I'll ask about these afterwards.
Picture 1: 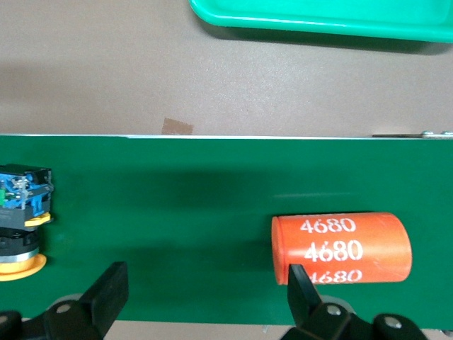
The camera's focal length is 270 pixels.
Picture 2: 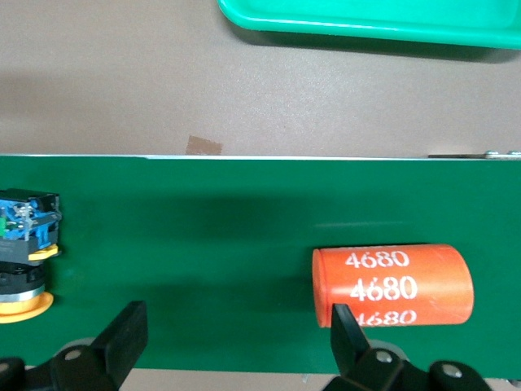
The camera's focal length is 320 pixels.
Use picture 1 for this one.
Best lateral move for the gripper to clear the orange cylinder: left.
